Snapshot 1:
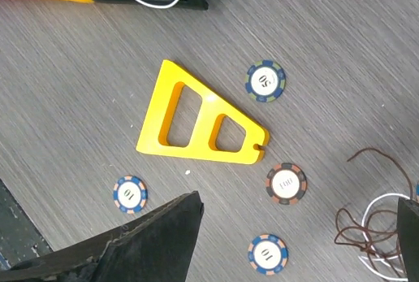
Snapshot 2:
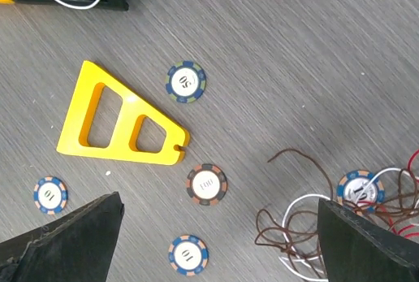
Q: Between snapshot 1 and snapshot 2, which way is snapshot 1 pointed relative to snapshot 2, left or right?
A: left
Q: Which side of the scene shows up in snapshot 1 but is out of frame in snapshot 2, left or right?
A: left
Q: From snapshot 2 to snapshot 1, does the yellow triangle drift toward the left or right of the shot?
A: right
